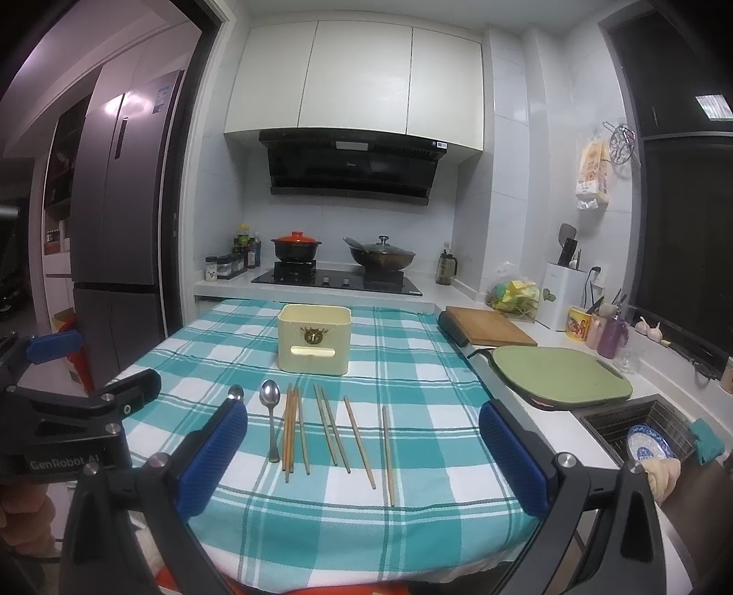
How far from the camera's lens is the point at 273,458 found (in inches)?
14.30

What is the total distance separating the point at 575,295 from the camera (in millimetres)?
835

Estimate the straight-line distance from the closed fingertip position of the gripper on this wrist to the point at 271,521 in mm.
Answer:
271

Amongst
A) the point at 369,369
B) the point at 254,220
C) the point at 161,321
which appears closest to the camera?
the point at 369,369

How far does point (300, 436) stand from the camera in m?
0.422

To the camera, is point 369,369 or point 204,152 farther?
point 204,152

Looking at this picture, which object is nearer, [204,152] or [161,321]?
[204,152]

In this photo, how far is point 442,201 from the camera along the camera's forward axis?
151.0cm

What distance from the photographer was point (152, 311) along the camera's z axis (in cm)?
103.3

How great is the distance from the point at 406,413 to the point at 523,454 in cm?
45.1

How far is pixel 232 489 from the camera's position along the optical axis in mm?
290

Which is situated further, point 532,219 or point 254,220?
point 254,220

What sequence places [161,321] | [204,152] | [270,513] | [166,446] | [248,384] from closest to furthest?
[270,513] → [166,446] → [248,384] → [204,152] → [161,321]

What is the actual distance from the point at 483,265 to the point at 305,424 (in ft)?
3.340

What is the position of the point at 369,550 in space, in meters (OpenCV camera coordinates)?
(0.010, 0.276, 0.247)

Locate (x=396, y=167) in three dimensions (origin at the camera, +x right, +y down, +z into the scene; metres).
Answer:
(0.181, -0.765, 1.291)

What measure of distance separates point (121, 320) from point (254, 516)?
136.6 centimetres

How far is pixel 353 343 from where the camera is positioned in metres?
0.795

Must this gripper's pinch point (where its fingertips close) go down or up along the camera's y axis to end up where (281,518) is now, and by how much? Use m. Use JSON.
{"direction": "down", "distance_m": 0.207}

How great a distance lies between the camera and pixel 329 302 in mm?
1093

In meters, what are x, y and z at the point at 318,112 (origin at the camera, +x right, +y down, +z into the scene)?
(-0.195, -0.926, 1.021)

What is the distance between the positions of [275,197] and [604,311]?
1688 millimetres

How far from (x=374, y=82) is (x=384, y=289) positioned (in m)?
1.005

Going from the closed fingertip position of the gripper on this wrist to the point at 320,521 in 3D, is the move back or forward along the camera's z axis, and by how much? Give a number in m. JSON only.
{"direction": "forward", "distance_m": 0.141}

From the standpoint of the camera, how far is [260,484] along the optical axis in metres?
0.311

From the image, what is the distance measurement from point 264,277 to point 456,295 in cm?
90.9

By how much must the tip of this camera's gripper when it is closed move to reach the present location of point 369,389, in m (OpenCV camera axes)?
(0.014, 0.117, 0.450)
